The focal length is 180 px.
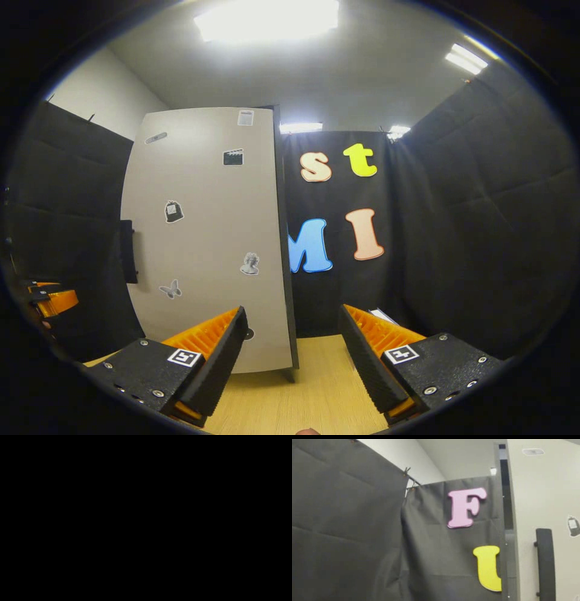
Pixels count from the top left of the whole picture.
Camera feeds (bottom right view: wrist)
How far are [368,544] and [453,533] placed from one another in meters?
0.137

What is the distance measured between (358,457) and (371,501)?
0.087 meters

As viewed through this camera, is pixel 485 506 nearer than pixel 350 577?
No

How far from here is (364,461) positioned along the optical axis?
0.882ft

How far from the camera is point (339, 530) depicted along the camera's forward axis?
209 mm

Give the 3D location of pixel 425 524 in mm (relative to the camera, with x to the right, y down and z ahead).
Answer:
(-19, 9, 312)

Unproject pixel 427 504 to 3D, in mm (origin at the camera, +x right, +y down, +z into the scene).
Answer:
(-16, -32, 338)

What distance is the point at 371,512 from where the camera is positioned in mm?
267

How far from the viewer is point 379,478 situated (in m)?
0.297

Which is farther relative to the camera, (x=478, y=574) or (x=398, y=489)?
(x=398, y=489)

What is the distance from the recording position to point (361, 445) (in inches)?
10.42

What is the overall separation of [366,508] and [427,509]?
115 millimetres

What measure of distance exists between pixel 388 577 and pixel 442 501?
17.6 centimetres

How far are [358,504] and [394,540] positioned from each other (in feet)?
0.297

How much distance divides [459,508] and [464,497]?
0.091ft

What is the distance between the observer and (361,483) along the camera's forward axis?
25.8cm

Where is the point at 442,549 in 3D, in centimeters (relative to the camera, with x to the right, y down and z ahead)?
(1.0, 5.2, 27.8)

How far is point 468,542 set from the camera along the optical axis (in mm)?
275

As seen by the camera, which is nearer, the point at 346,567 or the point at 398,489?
the point at 346,567

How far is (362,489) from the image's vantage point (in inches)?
10.20

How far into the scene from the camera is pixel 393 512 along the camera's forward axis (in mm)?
312
